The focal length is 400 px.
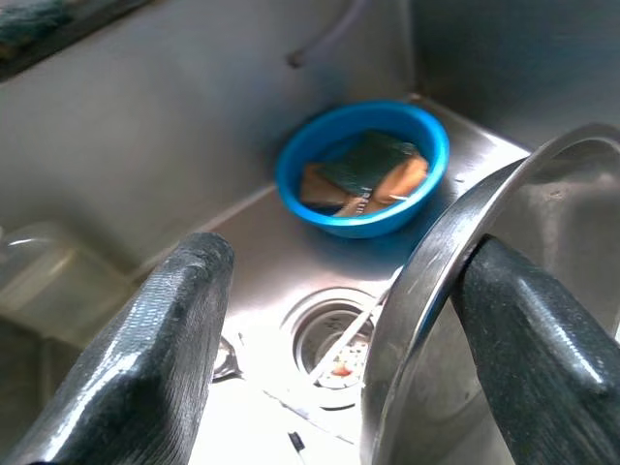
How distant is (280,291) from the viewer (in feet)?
1.231

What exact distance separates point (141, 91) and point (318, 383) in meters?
0.284

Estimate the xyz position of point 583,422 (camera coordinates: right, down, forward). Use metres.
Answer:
(0.039, 0.028, 0.055)

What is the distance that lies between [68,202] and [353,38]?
320 mm

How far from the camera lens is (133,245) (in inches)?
15.77

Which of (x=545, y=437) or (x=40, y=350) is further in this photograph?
(x=40, y=350)

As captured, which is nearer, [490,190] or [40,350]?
[490,190]

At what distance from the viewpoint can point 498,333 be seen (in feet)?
0.245

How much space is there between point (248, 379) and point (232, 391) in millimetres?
17

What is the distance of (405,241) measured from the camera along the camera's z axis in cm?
36.3

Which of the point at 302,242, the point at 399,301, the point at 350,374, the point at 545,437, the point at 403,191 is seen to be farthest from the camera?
the point at 302,242

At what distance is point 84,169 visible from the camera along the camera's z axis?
335mm

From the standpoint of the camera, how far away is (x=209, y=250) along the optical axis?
8.5 centimetres

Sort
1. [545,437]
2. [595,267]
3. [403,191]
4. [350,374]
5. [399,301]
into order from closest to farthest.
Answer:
[545,437], [399,301], [595,267], [350,374], [403,191]

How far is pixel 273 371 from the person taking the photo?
1.069ft

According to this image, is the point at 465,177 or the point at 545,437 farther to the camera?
the point at 465,177

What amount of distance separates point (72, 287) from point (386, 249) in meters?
0.287

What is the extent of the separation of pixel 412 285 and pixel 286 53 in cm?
33.9

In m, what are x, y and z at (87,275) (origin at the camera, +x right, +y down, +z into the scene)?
(-0.214, 0.041, 0.362)

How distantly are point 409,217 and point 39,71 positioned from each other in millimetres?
314

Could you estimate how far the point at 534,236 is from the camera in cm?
14.9

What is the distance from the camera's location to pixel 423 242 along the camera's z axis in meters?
0.097

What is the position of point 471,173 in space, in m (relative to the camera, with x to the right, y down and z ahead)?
(0.156, -0.057, 0.377)
